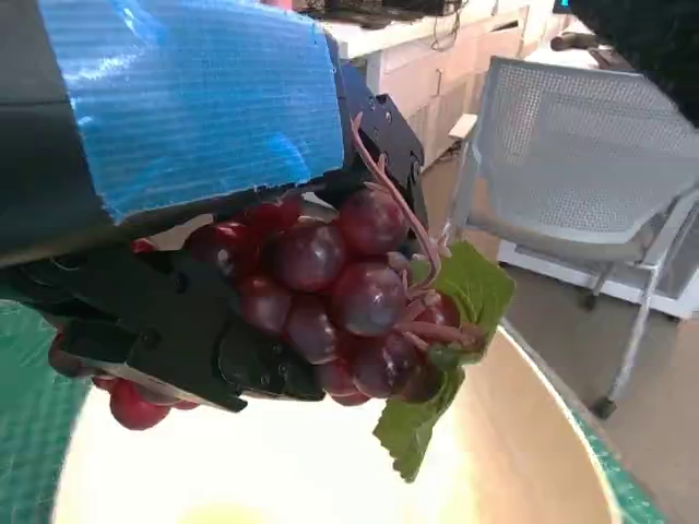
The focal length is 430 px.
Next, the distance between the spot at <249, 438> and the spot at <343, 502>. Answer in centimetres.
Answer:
6.7 cm
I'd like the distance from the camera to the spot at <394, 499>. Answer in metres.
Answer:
0.228 m
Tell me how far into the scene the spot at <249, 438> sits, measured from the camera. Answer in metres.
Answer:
0.255 m
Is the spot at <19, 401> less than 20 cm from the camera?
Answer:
No
